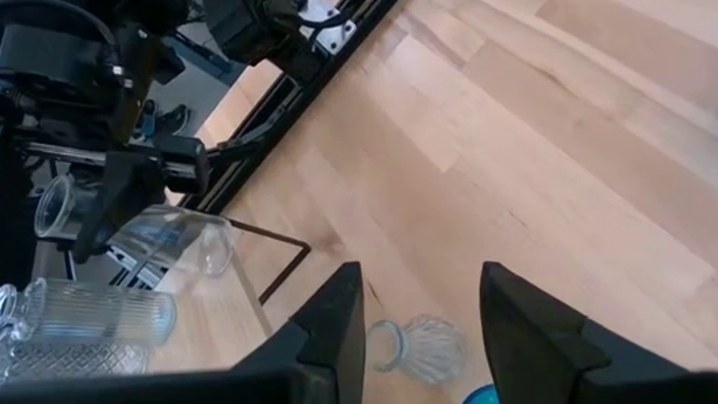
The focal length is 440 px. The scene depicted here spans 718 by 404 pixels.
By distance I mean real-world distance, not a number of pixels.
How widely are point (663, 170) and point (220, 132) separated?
64.3cm

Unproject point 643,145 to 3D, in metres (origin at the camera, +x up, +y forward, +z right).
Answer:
(0.049, 0.373, 0.246)

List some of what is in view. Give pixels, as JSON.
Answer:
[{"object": "clear vase", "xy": [190, 243]}]

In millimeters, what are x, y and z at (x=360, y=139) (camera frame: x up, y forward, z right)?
(80, 572, 2)

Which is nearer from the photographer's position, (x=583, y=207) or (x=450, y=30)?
(x=583, y=207)

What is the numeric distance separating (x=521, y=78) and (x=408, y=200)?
6.93 inches

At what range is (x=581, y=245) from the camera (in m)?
0.378

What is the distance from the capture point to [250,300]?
39.5 centimetres

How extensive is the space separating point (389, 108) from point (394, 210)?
0.135m

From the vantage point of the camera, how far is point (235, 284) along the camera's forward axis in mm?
408

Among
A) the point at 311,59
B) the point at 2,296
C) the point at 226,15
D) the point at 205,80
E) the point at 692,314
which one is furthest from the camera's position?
the point at 205,80

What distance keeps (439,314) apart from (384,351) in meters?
0.117

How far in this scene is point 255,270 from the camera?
0.616 metres

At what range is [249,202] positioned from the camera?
2.187 ft

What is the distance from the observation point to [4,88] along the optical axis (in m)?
0.304

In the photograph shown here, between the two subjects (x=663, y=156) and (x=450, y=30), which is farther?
(x=450, y=30)

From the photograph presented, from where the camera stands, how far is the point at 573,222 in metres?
0.388

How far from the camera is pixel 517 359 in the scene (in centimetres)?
8.2
